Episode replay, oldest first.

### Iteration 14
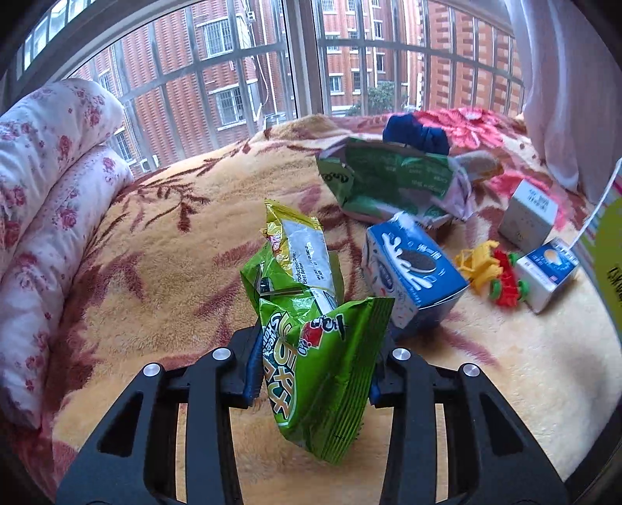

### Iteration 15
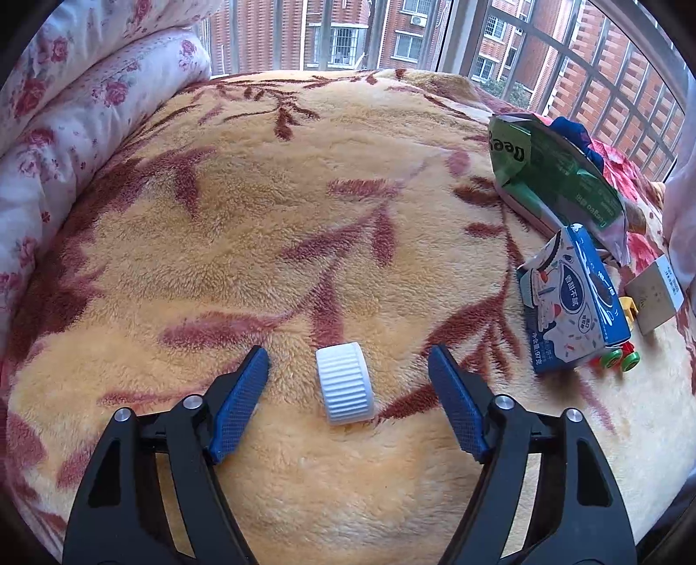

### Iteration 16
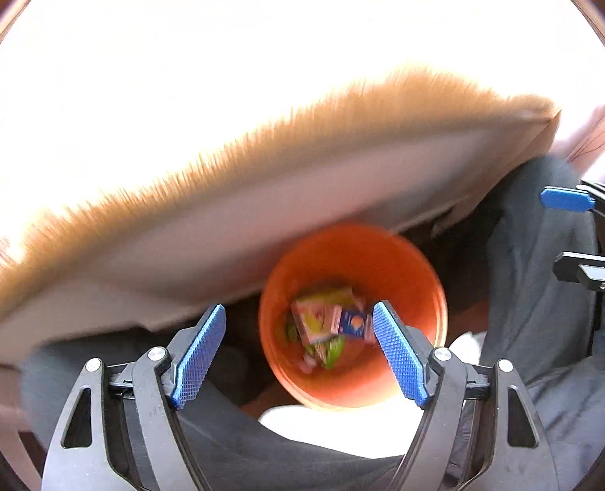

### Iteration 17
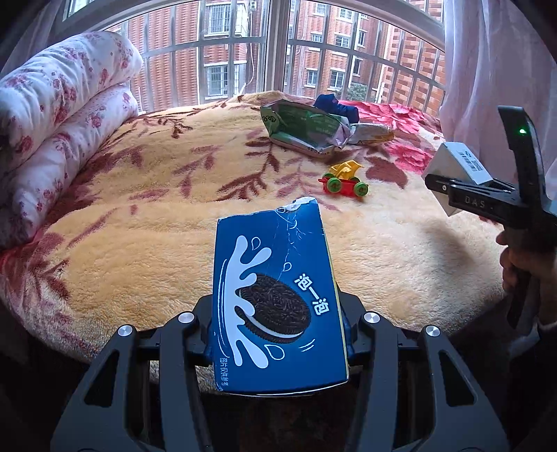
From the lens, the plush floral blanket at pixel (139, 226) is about 18 cm away.
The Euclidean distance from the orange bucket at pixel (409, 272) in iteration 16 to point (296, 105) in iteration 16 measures 28 cm.
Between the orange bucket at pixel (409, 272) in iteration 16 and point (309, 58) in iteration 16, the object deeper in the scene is the orange bucket at pixel (409, 272) in iteration 16.
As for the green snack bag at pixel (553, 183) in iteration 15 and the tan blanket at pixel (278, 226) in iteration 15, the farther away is the green snack bag.
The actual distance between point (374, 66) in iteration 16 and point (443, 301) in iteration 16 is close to 27 cm.
